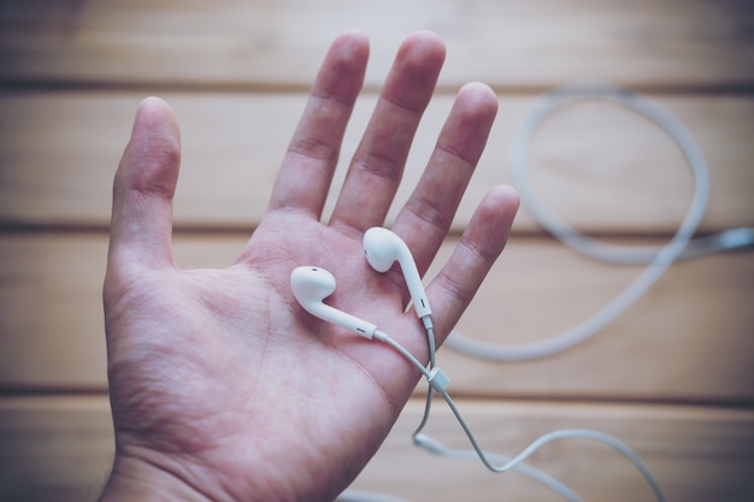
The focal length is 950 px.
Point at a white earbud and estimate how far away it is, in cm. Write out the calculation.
Location: (388, 255)
Edges: (370, 229), (431, 312)
Size in pixels = sqrt((431 - 370)^2 + (312 - 229)^2) = 103 px
Physical size: about 3.7 cm
Depth = focal length * physical size / size in pixels = 950 * 3.7 / 103 = 34.1 cm
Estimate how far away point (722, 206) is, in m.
0.452
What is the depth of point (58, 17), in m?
0.479
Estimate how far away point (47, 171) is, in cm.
45.9
